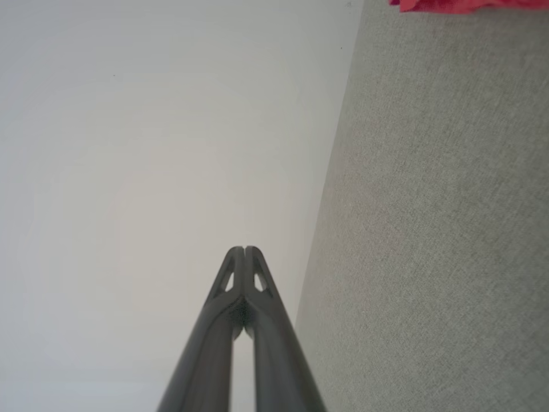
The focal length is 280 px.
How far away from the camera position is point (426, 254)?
7.72 inches

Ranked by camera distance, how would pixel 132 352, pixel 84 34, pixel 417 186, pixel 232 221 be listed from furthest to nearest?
1. pixel 132 352
2. pixel 232 221
3. pixel 84 34
4. pixel 417 186

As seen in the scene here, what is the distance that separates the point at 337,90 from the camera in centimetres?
56.5

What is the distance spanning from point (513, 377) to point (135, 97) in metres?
0.597

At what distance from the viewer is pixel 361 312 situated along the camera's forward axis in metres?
0.282

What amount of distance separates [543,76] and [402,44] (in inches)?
4.76

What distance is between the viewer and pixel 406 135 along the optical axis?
21.8 cm

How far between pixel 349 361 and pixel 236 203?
1.304ft

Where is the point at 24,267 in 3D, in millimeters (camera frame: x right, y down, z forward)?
(-631, 157, 639)

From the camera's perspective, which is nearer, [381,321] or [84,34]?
[381,321]

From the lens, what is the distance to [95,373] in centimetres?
83.1

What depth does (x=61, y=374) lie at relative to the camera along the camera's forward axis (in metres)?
0.815

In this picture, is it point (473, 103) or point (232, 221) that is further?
point (232, 221)

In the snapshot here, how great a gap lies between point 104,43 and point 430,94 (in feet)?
1.703

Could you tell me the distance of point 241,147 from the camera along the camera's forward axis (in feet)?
1.931

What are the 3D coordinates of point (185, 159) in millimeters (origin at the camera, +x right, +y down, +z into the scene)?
(-188, -97, 578)

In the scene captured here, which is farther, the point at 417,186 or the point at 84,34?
the point at 84,34

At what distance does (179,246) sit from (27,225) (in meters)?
0.357

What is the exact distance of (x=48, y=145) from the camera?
0.514 m

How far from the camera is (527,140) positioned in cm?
13.4

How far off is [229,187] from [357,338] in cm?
40.6

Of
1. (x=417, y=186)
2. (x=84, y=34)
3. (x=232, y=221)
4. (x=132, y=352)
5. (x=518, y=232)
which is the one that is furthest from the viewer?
(x=132, y=352)

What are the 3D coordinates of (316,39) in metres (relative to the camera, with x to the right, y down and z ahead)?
(0.075, -0.299, 0.514)
